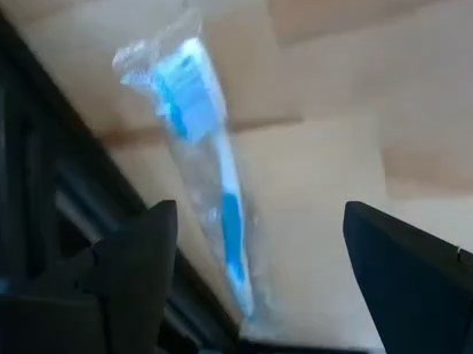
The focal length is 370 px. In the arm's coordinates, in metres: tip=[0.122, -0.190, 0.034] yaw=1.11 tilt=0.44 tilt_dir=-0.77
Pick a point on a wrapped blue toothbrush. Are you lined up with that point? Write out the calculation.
Wrapped blue toothbrush: pixel (202, 158)
Going straight down, the gripper lands at: (263, 154)
Error right in the image: about -0.022 m
Error up in the image: about -0.005 m
Image right, in the arm's axes = (cos(yaw), sin(yaw)) = (cos(1.11), sin(1.11)) = (0.445, 0.896)
Image up, in the arm's axes = (-sin(yaw), cos(yaw)) = (-0.896, 0.445)
Move = error right * image right + error up * image up = -0.022 * (0.445, 0.896) + (-0.005) * (-0.896, 0.445) = (-0.005, -0.022) m
New position = tip + move = (0.122, -0.190) + (-0.005, -0.022) = (0.117, -0.212) m
Distance to move = sqrt((-0.005)^2 + (-0.022)^2) = 0.023 m
Lined up (within 0.02 m)? 0.023 >= 0.02, so no
